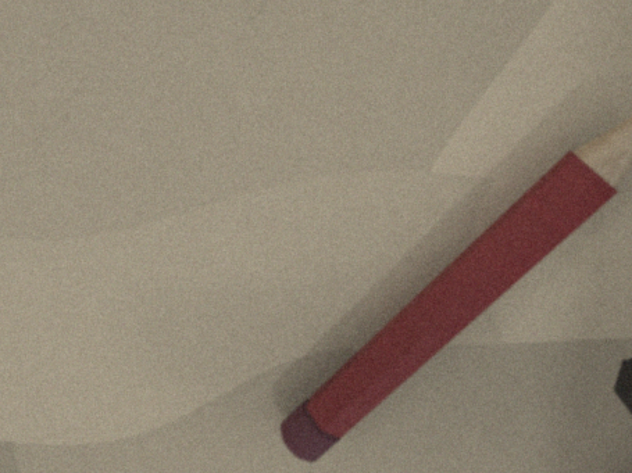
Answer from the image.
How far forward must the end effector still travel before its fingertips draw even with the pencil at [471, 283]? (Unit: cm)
2.6cm

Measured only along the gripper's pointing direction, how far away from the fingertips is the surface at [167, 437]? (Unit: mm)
33mm

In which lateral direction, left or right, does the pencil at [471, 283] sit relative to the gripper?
right

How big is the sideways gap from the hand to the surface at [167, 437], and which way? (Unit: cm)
left by 2.1cm

